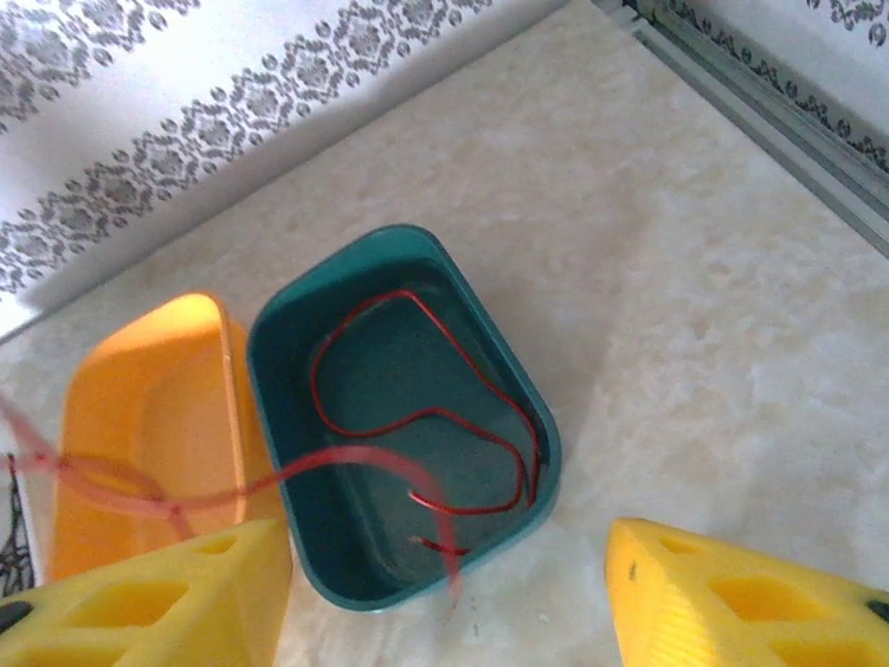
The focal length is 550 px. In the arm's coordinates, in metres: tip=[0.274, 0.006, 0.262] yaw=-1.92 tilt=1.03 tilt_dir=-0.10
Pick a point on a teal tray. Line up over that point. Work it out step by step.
Teal tray: at (393, 367)
Spot straight below the gripper: (617, 620)
Gap right in the image ≈ -0.140 m
Gap up in the image ≈ 0.177 m
Image right, in the arm's axes = (cos(yaw), sin(yaw)) = (cos(-1.92), sin(-1.92)) = (-0.342, -0.940)
Image up, in the arm's axes = (-sin(yaw), cos(yaw)) = (0.940, -0.342)
Move = gap right × image right + gap up × image up = -0.140 × (-0.342, -0.940) + 0.177 × (0.940, -0.342) = (0.214, 0.071) m
New position = tip + move = (0.274, 0.006) + (0.214, 0.071) = (0.488, 0.077) m
Distance to move = √(0.214² + 0.071²) = 0.225 m
Lined up to begin with (within 0.02 m)? 0.225 ≥ 0.02, so no
